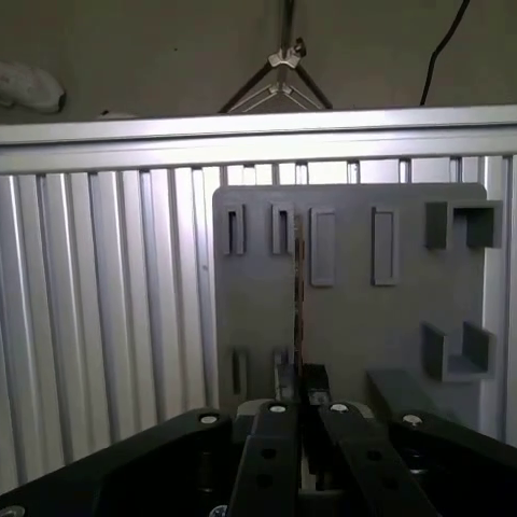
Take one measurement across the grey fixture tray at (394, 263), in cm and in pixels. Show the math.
Actual span ~ 20.4 cm
Edges: (217, 303), (480, 303)
Span in pixels = 480 - 217 = 263 px
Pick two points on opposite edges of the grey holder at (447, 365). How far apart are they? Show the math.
Actual span ~ 4.9 cm
Edges: (422, 352), (493, 352)
Span in pixels = 493 - 422 = 71 px
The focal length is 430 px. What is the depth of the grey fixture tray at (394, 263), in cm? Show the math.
Distance from the camera = focal length * actual span / span in pixels = 430 * 20.4 / 263 = 33.4 cm
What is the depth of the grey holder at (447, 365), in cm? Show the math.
Distance from the camera = focal length * actual span / span in pixels = 430 * 4.9 / 71 = 29.7 cm
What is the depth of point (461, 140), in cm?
32.2
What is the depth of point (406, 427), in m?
0.115
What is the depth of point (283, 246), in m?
0.314
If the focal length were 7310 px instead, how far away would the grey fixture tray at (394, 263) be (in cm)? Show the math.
Distance from the camera = focal length * actual span / span in pixels = 7310 * 20.4 / 263 = 567.0 cm
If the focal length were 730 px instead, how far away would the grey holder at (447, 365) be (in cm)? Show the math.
Distance from the camera = focal length * actual span / span in pixels = 730 * 4.9 / 71 = 50.4 cm
